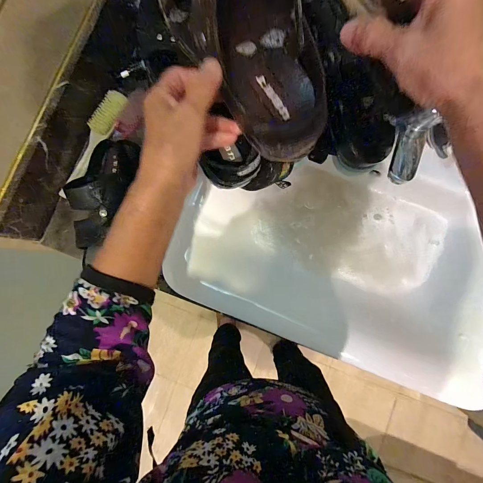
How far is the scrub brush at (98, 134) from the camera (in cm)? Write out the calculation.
Opposite edges: (115, 90), (69, 182)
Real size across the view ~ 20.2 cm
Size in the image = sqrt((115 - 69)**2 + (182 - 90)**2) = 103 px
Focal length ~ 270 px
Distance = focal length * real size / size in the image = 270 * 20.2 / 103 = 53.0 cm
